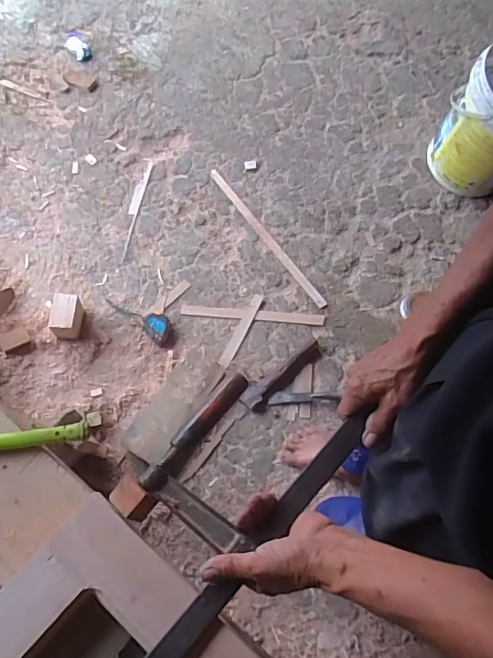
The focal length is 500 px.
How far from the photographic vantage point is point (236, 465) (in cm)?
129.6

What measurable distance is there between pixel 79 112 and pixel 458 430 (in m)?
1.592

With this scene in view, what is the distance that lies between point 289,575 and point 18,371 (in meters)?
1.060

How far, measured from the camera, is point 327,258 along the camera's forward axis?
4.909 feet

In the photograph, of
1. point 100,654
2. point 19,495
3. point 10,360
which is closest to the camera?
point 100,654

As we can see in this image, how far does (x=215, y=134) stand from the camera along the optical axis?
1602 millimetres

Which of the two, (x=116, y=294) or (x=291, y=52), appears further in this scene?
(x=291, y=52)

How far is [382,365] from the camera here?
0.555m

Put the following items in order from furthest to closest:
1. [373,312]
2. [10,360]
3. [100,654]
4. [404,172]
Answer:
[404,172] → [373,312] → [10,360] → [100,654]

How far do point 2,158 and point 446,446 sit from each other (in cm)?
157.5

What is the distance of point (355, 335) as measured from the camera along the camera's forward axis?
1.419m

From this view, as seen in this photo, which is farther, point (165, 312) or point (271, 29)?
point (271, 29)

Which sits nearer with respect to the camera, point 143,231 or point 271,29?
point 143,231

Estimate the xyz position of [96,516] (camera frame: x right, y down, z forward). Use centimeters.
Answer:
(-16.0, 19.9, 52.7)

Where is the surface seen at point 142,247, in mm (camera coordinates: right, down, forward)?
(-307, -241, 1464)

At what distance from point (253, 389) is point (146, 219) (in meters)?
0.607

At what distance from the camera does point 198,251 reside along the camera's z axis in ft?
4.848

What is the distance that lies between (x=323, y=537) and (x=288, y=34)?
1784 millimetres

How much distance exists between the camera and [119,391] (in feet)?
4.361

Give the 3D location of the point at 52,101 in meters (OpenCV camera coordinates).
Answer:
(-0.622, -0.732, 1.595)

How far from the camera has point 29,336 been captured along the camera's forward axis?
1.340 metres

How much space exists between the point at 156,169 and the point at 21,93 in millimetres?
517

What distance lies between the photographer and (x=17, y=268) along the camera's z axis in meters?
1.413
